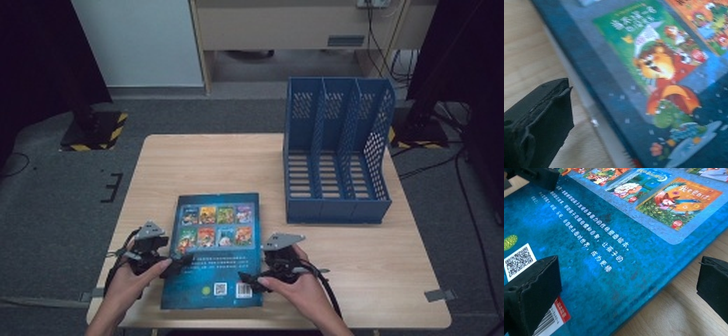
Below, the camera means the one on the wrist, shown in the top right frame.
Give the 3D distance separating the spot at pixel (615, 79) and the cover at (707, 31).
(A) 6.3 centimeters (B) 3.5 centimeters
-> (A)
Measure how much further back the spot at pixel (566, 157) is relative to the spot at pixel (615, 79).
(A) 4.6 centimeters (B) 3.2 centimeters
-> (B)
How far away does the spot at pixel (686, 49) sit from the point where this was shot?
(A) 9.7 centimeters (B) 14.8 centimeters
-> (A)
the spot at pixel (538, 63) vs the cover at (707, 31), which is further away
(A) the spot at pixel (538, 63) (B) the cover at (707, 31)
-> (A)
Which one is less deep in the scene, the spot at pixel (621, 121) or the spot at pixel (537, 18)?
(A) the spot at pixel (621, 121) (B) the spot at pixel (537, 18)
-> (A)
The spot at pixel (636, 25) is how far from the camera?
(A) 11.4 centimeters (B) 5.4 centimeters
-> (A)
